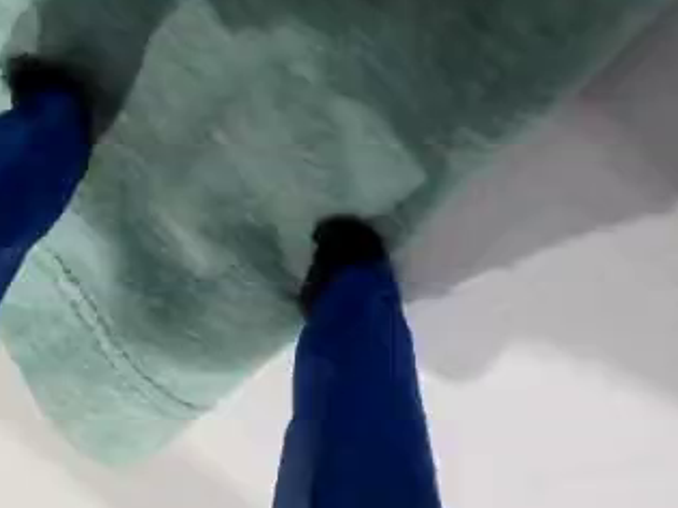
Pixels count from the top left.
1. What's the distance to the spot at x=565, y=13 from the camera position?
Roughly 11.3 centimeters.
2. More than 18 centimeters between the camera and the spot at x=349, y=194? Answer yes or no.
no
3. What distance is the spot at x=336, y=20 from the camera at?
12.6 centimeters or so.
4. The spot at x=491, y=72 closer than 18 centimeters to the lens? Answer yes or no.
yes
5. The spot at x=382, y=95 — depth?
Roughly 12.8 centimeters from the viewpoint.
6. The spot at x=349, y=194 from the spot at x=382, y=95, distance?
1.3 centimeters
7. Find the depth of the spot at x=435, y=231.
Approximately 13.8 centimeters.
